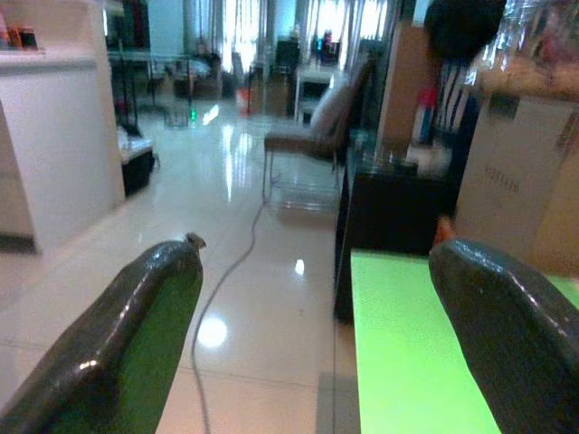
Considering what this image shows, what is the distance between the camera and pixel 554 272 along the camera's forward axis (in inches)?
24.71

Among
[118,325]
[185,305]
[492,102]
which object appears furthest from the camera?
[492,102]

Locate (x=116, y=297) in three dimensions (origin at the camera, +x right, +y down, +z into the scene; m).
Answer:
(-0.034, 0.015, 0.070)

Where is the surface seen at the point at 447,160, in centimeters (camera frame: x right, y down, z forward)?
(43.2, -15.9, 103.1)

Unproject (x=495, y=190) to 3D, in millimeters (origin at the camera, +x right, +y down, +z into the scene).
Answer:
(397, -53, 722)

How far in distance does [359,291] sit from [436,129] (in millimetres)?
860

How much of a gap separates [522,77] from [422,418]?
638 mm

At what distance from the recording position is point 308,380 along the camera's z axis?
3.303ft

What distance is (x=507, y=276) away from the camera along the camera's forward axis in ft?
0.244

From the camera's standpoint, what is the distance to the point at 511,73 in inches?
27.33

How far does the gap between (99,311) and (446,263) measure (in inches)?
3.16

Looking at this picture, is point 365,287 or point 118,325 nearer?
point 118,325

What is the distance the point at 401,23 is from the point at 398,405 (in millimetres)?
1148

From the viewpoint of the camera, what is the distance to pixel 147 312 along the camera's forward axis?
68 mm

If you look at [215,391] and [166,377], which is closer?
[166,377]

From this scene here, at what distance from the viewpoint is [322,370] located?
1.041 meters

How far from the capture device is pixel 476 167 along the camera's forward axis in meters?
0.816

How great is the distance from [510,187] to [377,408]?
0.515 metres

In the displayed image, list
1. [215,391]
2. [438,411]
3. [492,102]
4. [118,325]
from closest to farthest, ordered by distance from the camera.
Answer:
[118,325], [438,411], [492,102], [215,391]

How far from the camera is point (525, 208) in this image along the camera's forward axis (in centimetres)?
61.8

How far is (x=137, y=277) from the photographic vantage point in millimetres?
75

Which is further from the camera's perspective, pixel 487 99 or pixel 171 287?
pixel 487 99

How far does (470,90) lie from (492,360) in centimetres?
86.4
